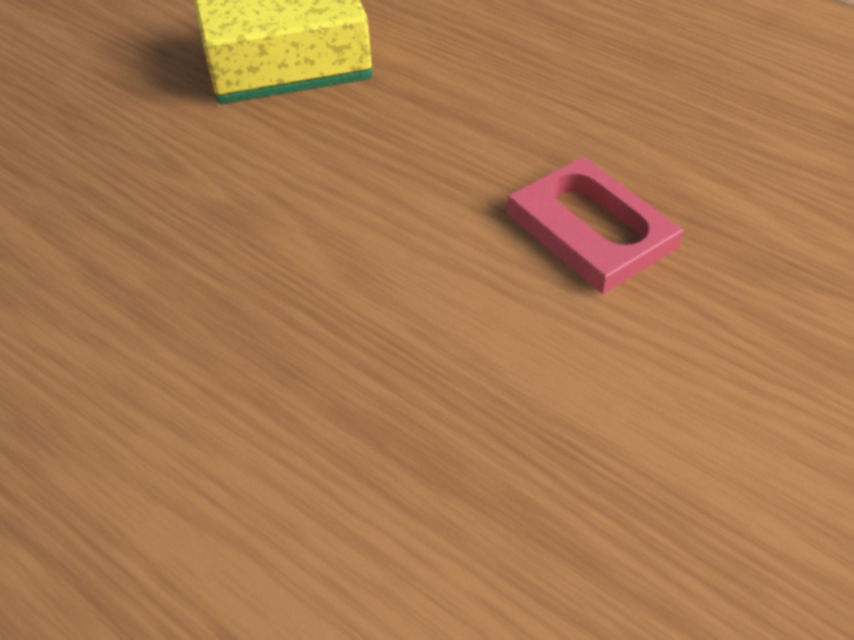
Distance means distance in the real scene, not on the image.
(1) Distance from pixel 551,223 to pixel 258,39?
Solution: 19.6 cm
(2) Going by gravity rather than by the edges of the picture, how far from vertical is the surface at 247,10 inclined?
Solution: 90 degrees
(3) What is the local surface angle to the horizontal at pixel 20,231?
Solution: 0 degrees
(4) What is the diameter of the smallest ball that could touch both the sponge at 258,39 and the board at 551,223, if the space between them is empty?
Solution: 13.8 cm
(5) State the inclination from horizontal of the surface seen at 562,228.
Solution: 1 degree
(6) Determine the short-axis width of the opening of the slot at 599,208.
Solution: 2.5 cm
